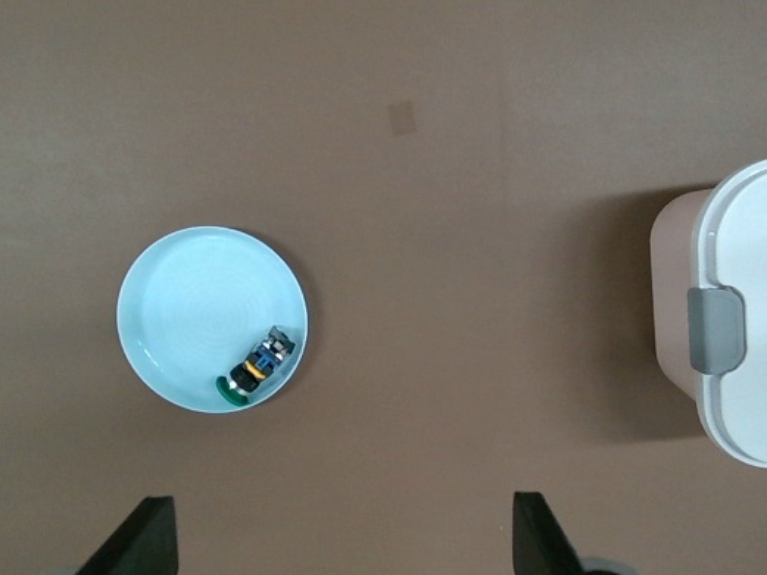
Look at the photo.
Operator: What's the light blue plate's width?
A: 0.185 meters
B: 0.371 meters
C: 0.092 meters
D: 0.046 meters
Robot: A
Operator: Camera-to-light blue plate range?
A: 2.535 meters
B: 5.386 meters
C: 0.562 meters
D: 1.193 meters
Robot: C
